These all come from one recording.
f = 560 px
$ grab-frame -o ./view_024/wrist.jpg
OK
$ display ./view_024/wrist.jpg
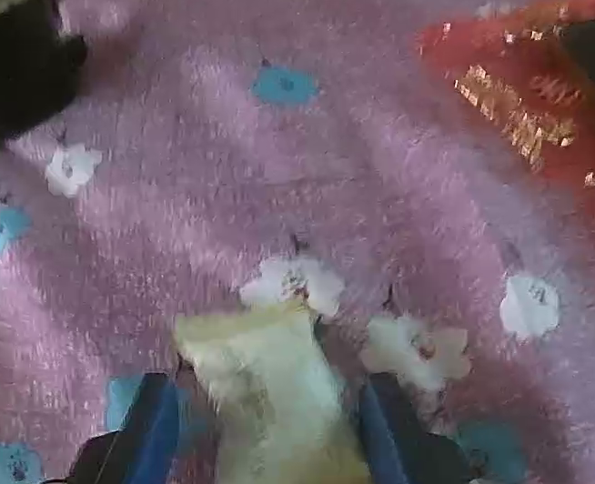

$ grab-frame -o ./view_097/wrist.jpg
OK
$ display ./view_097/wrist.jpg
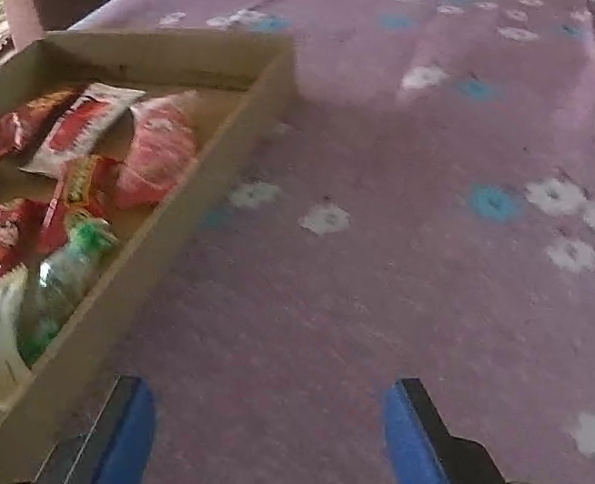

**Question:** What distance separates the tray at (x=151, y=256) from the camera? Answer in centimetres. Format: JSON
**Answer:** {"value_cm": 20.6}

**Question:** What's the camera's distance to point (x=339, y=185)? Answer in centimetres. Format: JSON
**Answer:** {"value_cm": 25.5}

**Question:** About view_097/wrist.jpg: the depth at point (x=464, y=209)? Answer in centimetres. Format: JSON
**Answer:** {"value_cm": 23.4}

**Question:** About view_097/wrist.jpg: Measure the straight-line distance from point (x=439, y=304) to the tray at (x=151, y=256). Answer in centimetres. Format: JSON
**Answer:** {"value_cm": 10.9}

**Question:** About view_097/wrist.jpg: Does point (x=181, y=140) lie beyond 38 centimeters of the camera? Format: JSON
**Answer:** {"value": false}

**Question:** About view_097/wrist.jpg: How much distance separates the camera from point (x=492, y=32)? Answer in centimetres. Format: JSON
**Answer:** {"value_cm": 34.6}

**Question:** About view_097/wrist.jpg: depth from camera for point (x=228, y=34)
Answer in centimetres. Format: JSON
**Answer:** {"value_cm": 30.5}

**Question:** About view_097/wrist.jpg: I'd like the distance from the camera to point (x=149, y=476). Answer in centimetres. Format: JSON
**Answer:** {"value_cm": 16.5}

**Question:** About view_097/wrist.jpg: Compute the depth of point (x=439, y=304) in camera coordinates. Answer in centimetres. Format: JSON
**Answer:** {"value_cm": 20.2}

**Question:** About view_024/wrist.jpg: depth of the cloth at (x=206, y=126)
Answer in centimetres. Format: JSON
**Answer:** {"value_cm": 19.3}

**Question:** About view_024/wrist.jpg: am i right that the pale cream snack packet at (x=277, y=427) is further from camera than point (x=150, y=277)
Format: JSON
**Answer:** {"value": false}

